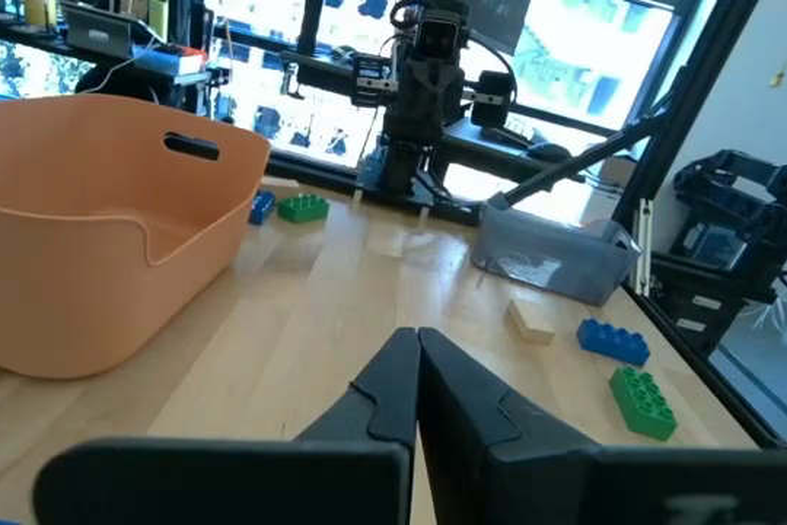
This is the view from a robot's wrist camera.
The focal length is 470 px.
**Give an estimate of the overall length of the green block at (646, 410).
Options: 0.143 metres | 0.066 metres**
0.066 metres

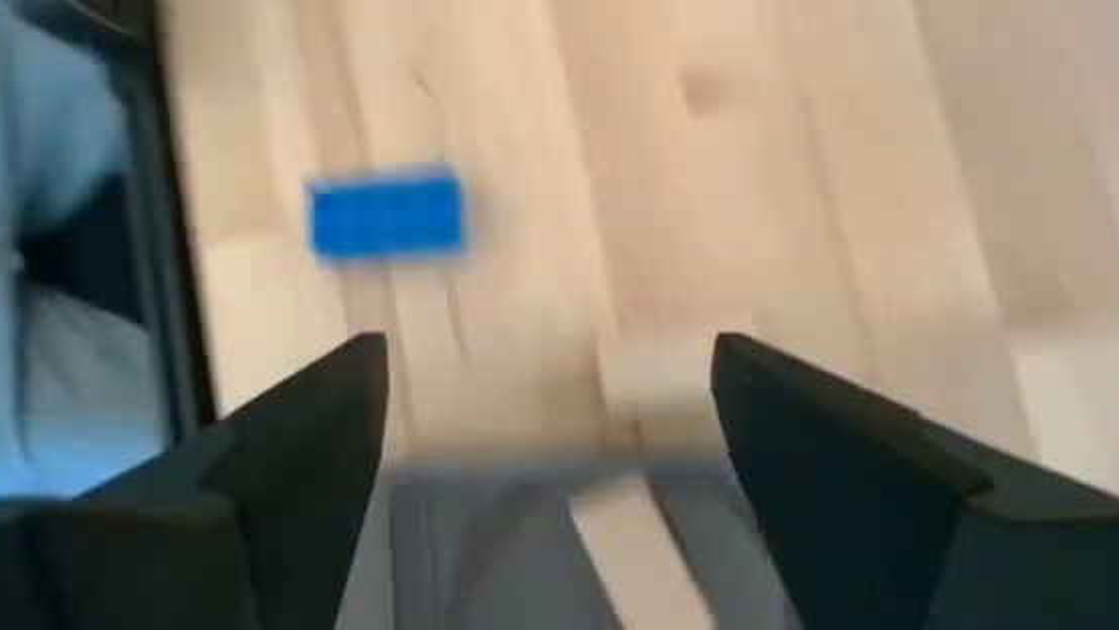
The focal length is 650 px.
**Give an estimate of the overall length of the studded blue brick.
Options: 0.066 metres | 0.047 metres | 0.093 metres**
0.066 metres

